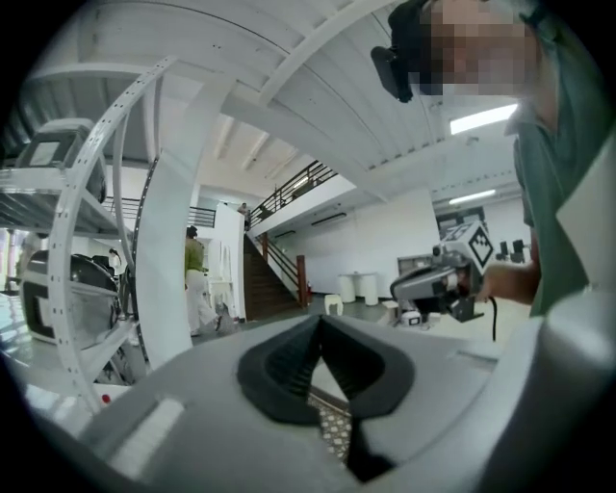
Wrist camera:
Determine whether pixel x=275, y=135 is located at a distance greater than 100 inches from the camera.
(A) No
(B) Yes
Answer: A
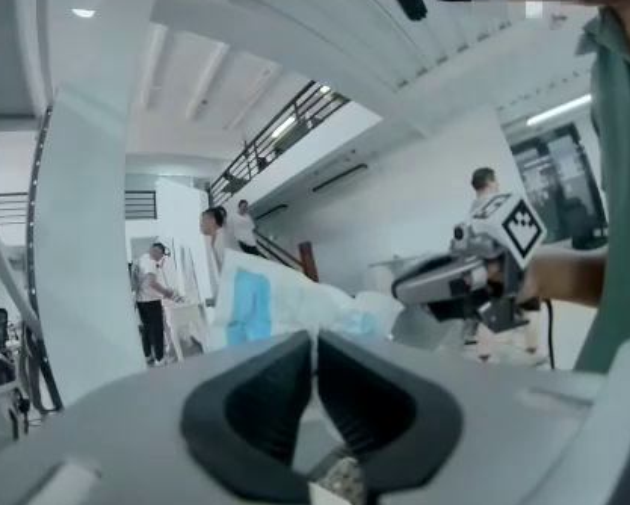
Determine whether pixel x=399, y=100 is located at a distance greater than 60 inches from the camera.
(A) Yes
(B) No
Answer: A
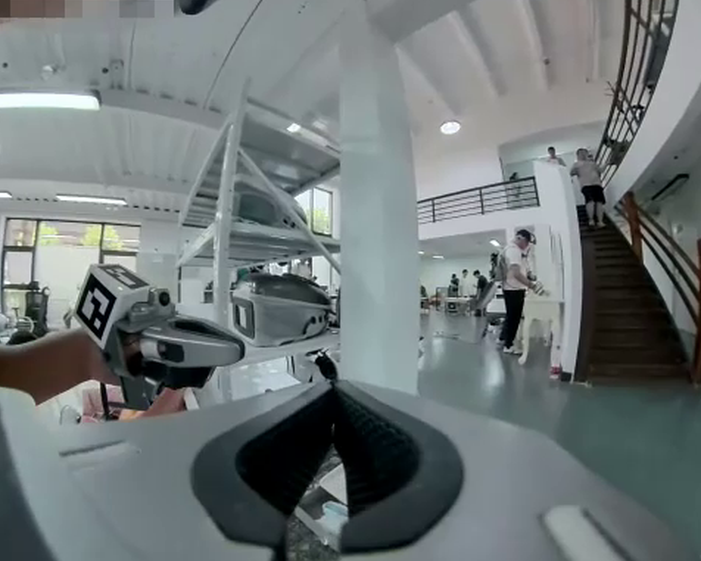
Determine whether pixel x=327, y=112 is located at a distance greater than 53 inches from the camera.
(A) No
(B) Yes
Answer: B
